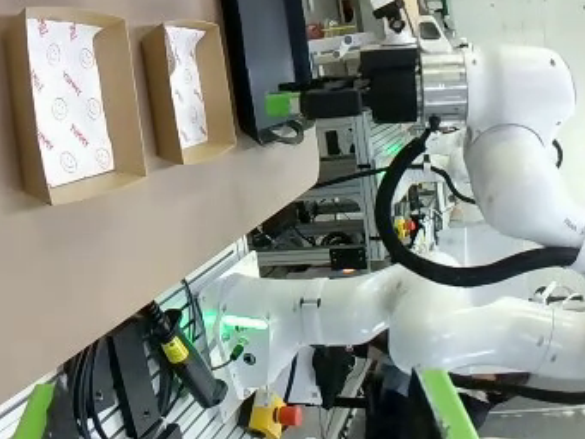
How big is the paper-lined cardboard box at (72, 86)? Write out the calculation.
Actual span ≈ 15.7 cm
Opposite edges: (63, 9), (87, 198)
Span in pixels = sqrt((87 - 63)^2 + (198 - 9)^2) = 191 px
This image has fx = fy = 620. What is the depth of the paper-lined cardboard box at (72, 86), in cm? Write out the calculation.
Distance from the camera = focal length * actual span / span in pixels = 620 * 15.7 / 191 = 51.0 cm
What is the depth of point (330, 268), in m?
2.518
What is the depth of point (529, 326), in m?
0.793
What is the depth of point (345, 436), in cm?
417.0
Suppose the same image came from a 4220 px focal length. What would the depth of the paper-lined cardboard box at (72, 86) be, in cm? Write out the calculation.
Distance from the camera = focal length * actual span / span in pixels = 4220 * 15.7 / 191 = 346.9 cm
